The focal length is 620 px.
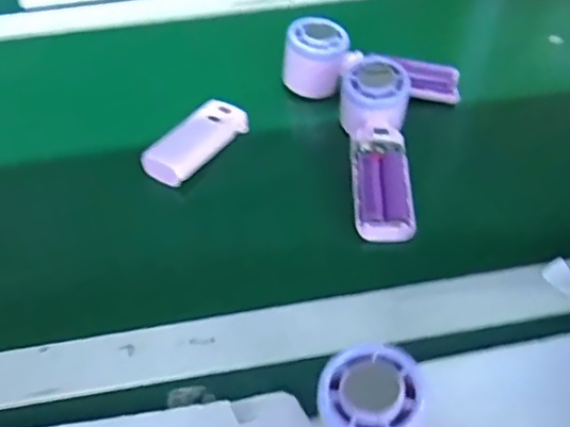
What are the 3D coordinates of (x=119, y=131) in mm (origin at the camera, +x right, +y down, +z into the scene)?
(-171, -85, 634)

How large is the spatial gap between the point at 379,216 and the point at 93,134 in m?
0.324

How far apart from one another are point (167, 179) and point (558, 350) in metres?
0.314

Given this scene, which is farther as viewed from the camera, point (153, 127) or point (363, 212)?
point (153, 127)

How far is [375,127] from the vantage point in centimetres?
52.0

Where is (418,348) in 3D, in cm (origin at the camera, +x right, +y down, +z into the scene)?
(8.7, 8.9, 41.4)

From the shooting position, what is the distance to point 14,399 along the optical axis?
1.285ft

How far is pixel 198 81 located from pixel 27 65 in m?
0.175

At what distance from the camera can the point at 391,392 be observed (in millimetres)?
324

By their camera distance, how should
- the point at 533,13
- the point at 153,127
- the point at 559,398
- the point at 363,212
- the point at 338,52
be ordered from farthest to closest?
the point at 533,13
the point at 153,127
the point at 338,52
the point at 363,212
the point at 559,398

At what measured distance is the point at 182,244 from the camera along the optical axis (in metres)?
0.612

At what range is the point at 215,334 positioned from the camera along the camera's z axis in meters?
0.425

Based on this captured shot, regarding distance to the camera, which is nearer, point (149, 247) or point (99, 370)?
point (99, 370)

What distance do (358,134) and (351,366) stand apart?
0.241 m

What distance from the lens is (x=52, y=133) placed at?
0.628 metres

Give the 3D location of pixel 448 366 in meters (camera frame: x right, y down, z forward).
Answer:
(0.105, 0.099, 0.406)

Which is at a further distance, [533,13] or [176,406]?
[533,13]

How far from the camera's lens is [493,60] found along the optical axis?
839mm

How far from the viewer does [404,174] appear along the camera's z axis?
496 mm

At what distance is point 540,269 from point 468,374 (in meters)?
0.101

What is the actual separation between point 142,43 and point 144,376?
14.13 inches

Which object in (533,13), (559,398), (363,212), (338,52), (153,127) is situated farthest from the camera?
(533,13)

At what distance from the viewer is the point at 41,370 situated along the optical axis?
40.6 centimetres
